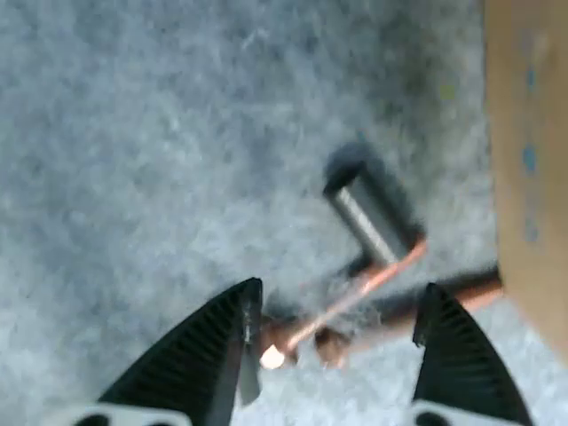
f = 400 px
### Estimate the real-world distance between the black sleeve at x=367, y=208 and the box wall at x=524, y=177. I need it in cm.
About 4.8 cm apart.

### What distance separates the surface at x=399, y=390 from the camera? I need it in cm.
The depth is 17.6 cm.

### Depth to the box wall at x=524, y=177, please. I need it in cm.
12.4 cm.

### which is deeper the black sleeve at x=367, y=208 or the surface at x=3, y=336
It would be the surface at x=3, y=336.

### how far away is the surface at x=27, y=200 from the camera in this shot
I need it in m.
It's roughly 0.146 m from the lens.

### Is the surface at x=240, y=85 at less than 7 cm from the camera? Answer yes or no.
No.

